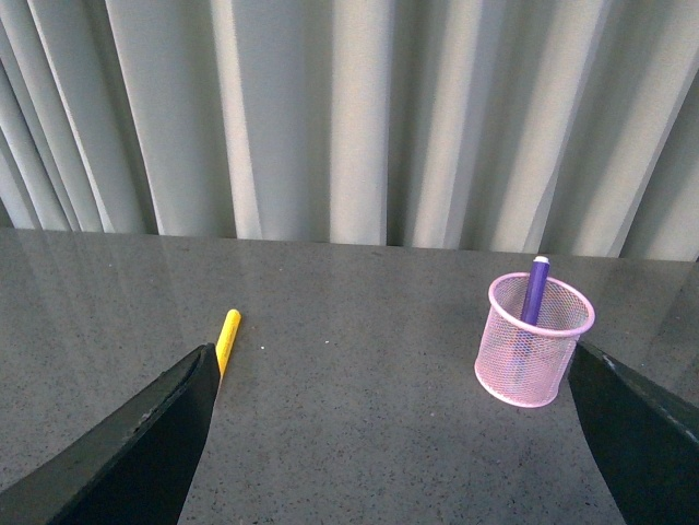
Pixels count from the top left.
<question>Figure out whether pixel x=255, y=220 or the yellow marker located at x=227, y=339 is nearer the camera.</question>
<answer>the yellow marker located at x=227, y=339</answer>
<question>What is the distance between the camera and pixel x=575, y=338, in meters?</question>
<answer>~0.361 meters</answer>
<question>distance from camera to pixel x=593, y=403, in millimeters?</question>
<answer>~91 millimeters</answer>
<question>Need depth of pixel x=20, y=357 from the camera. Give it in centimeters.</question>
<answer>~44.2 centimeters</answer>
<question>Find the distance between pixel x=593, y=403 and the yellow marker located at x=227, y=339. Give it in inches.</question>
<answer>~16.2 inches</answer>
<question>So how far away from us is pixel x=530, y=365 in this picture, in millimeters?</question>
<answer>~378 millimeters</answer>
